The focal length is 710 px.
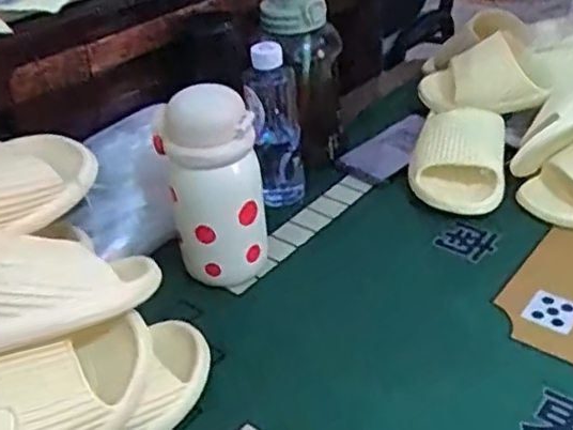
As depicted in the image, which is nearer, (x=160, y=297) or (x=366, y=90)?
(x=160, y=297)

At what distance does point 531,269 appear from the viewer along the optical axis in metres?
0.692

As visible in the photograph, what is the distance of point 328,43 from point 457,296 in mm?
353

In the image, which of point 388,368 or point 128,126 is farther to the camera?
point 128,126

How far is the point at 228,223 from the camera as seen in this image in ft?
2.156

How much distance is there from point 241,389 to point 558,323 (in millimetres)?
289

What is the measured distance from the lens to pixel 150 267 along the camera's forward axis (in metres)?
0.541

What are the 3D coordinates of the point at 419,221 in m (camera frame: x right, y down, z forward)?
(0.149, 0.008, 0.787)

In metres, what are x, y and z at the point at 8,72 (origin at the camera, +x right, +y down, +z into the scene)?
(-0.237, -0.122, 0.613)

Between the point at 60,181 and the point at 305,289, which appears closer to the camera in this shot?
the point at 60,181

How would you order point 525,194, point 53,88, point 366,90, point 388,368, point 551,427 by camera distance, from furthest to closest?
point 366,90, point 525,194, point 53,88, point 388,368, point 551,427

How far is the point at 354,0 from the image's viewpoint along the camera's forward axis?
1023 mm

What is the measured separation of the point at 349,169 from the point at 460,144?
5.53 inches

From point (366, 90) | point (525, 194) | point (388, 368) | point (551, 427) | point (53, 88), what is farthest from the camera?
point (366, 90)

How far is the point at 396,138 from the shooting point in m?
0.937

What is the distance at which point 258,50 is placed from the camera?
763 mm

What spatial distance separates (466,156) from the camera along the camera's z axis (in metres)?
0.806

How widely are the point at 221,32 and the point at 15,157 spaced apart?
0.324 metres

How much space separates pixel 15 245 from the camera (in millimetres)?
509

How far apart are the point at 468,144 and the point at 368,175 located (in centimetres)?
13.4

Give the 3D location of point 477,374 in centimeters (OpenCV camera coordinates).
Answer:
(16.1, 13.5, 59.3)

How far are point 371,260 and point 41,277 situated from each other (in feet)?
1.177

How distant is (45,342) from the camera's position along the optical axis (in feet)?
1.564
